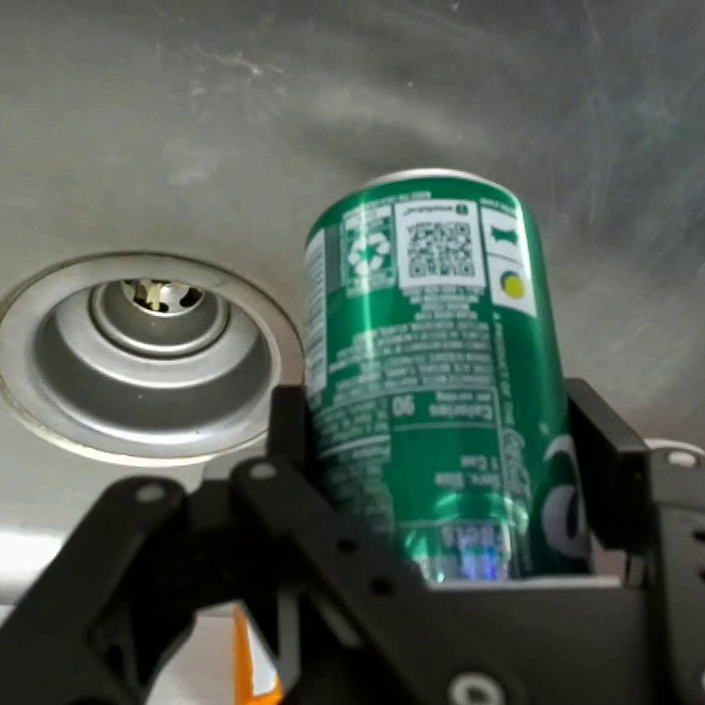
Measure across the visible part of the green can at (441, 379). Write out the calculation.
Actual size ≈ 5.2 cm
Opposite edges: (308, 401), (559, 361)
Size in the image = sqrt((559 - 308)^2 + (401 - 361)^2) = 254 px
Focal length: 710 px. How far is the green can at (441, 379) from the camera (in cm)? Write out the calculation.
Depth = focal length * actual size / size in the image = 710 * 5.2 / 254 = 14.5 cm
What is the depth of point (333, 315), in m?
0.151
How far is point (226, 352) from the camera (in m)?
0.309
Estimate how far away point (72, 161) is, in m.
0.199
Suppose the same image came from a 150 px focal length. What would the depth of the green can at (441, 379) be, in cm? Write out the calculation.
Depth = focal length * actual size / size in the image = 150 * 5.2 / 254 = 3.1 cm
